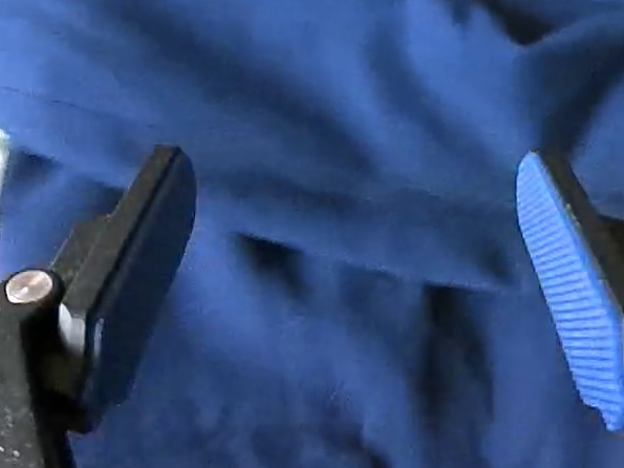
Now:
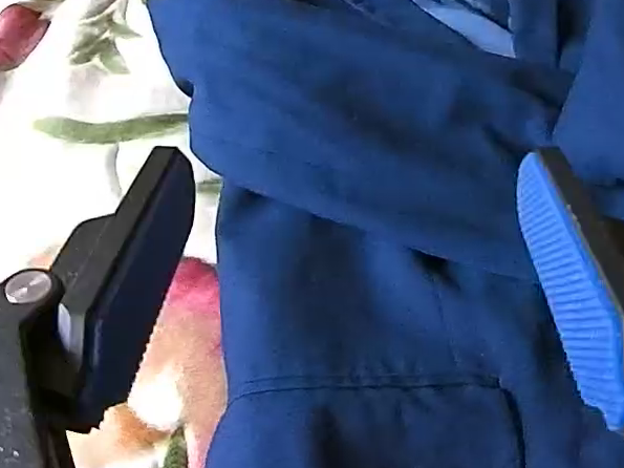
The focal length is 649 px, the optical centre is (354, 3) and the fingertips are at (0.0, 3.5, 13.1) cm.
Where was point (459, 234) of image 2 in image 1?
[307, 209]
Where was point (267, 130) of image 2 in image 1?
[46, 68]
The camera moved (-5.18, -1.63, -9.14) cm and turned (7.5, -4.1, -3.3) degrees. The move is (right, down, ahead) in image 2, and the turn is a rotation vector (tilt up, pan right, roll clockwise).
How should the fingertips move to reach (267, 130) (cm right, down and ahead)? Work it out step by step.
Match in image 1: (46, 68)
Lens distortion: too large to triangulate
Depth ≈ 29.6 cm
Right of the camera = (x − centre x) × depth ÷ focal length = (267 − 354) × 29.6 ÷ 649 = -4.0 cm
Down from the camera = (y − centre y) × depth ÷ focal length = (130 − 3) × 29.6 ÷ 649 = 5.8 cm
From the fingertips = (right, down, depth) − fingertips = (-4.0, 5.8, 29.6) − (0.0, 3.5, 13.1) = (-4.0, 2.3, 16.5) cm
Between the fingers? no
